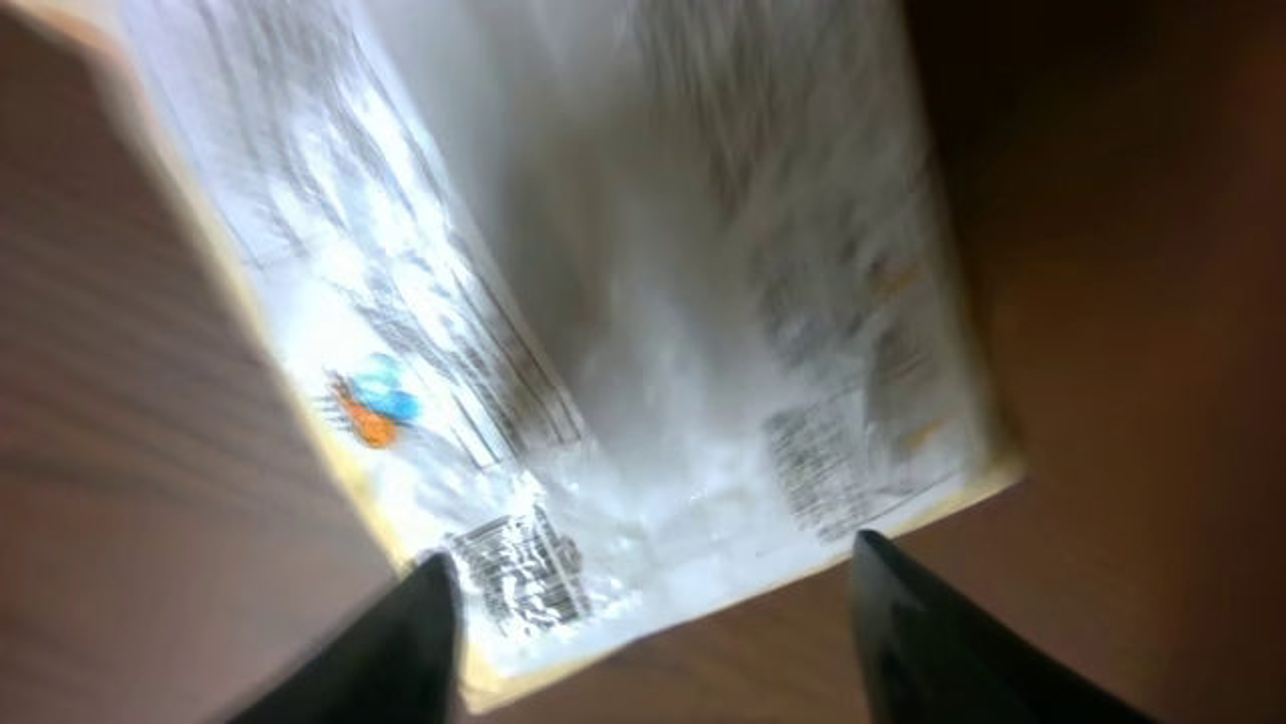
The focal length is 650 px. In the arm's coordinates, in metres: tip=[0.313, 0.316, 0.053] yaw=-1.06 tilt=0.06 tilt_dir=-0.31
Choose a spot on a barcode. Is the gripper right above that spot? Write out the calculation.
Barcode: pixel (519, 564)
Where the gripper would land: (625, 407)
Gap right in the picture: about -0.028 m
Gap up in the picture: about -0.046 m
Picture right, in the arm's axes = (cos(yaw), sin(yaw)) = (cos(-1.06), sin(-1.06)) = (0.489, -0.872)
Picture up, in the arm's axes = (-sin(yaw), cos(yaw)) = (0.872, 0.489)
Move = gap right * picture right + gap up * picture up = -0.028 * (0.489, -0.872) + (-0.046) * (0.872, 0.489) = (-0.054, 0.002) m
Goal = tip + move = (0.313, 0.316) + (-0.054, 0.002) = (0.259, 0.318) m
Length of the move = sqrt((-0.054)^2 + 0.002^2) = 0.054 m
Lined up (within 0.02 m)? 0.054 >= 0.02, so no
